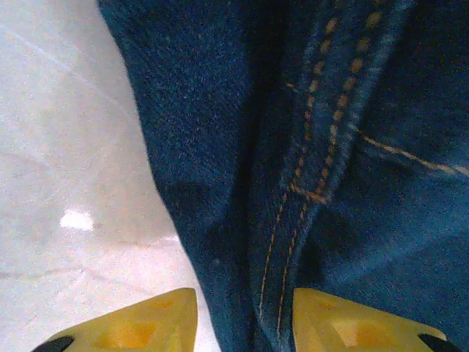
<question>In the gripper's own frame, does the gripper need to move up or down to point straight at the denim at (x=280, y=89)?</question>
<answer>up</answer>
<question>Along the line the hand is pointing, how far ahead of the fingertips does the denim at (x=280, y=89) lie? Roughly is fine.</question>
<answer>2 centimetres</answer>
